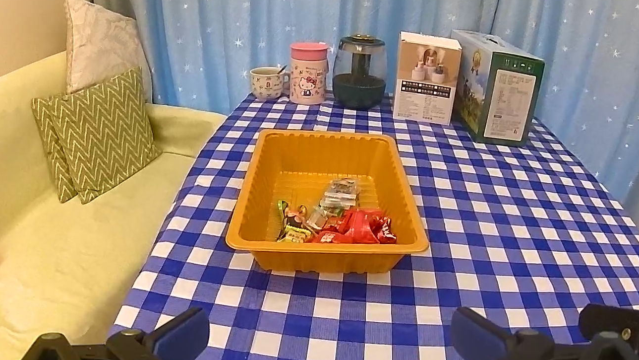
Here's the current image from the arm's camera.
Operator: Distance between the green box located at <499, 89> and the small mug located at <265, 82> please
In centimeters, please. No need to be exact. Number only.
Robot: 53
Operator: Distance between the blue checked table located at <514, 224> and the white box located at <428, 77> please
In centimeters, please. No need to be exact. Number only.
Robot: 39
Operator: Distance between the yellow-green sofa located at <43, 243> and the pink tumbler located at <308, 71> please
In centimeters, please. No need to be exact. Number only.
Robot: 92
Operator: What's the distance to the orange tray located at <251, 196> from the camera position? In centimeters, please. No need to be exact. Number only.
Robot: 45
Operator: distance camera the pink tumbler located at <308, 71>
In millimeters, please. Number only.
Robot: 803
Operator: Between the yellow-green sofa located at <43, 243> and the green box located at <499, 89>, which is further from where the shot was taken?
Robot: yellow-green sofa
